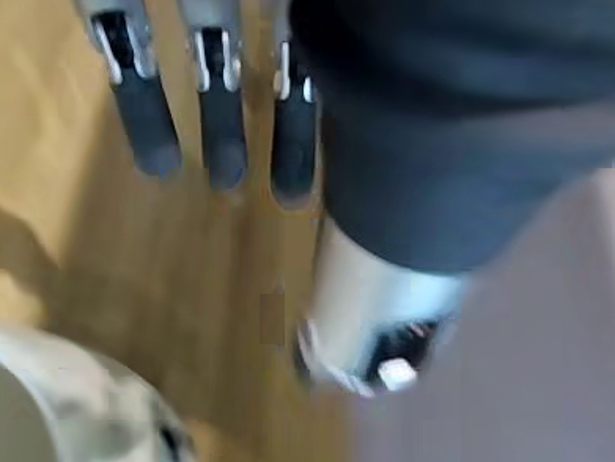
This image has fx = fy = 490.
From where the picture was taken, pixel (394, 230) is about 3.3 in away.
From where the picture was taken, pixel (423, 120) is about 2.6 in away.
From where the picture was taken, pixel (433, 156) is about 2.8 in away.
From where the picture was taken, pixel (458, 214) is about 3.1 in away.
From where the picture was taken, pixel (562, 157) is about 2.8 in away.
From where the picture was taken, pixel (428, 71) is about 2.5 in away.
